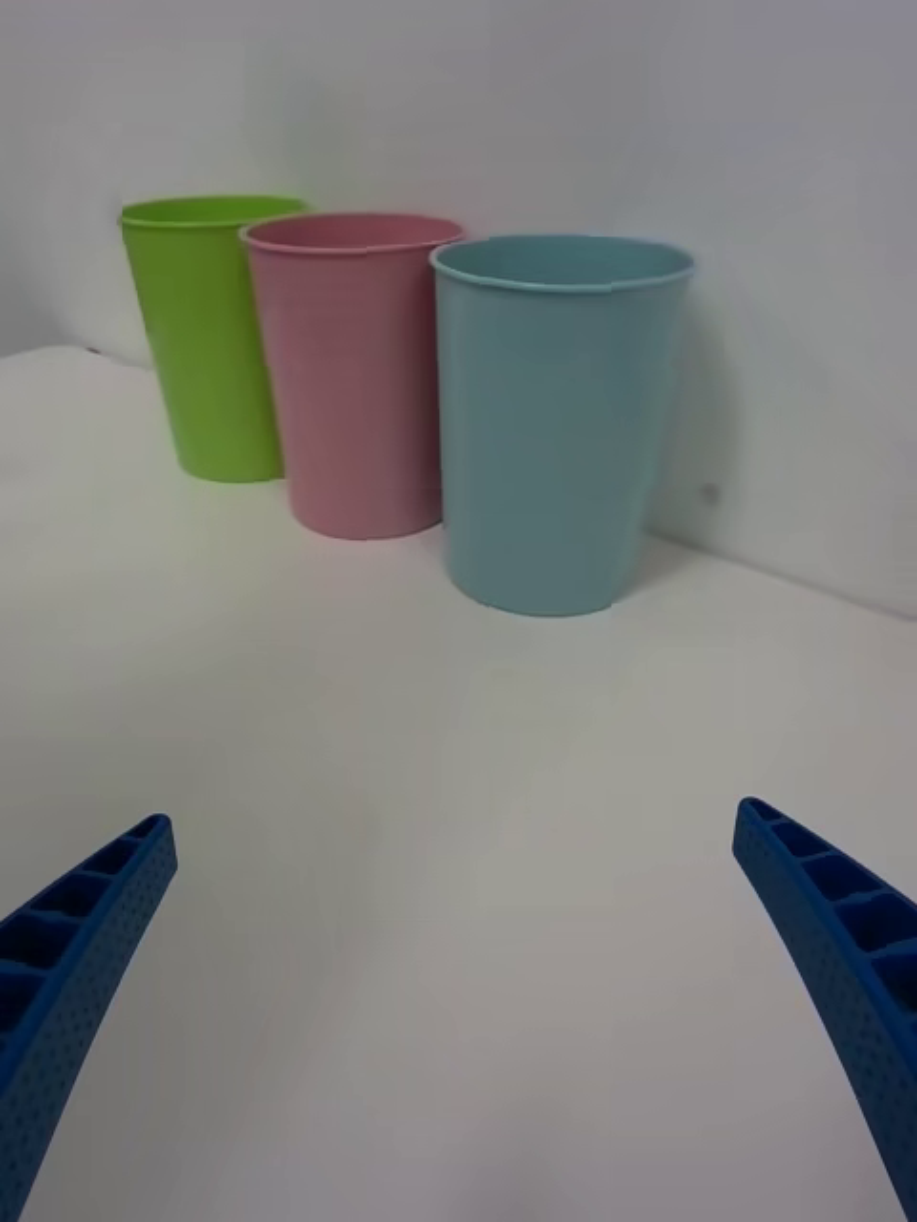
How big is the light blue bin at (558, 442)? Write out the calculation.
Real size: about 26.5 cm
Edge pixels: (562, 235), (562, 615)
Size in pixels = 615 - 235 = 380 px
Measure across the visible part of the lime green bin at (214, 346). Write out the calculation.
Real size: about 26.9 cm
Edge pixels: (213, 195), (213, 480)
Size in pixels = 480 - 195 = 285 px
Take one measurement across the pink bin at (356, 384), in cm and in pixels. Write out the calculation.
Real size: about 26.4 cm
Edge pixels: (353, 214), (353, 539)
Size in pixels = 539 - 214 = 325 px
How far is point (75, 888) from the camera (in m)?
0.124
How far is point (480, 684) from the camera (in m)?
0.473
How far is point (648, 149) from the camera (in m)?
0.487
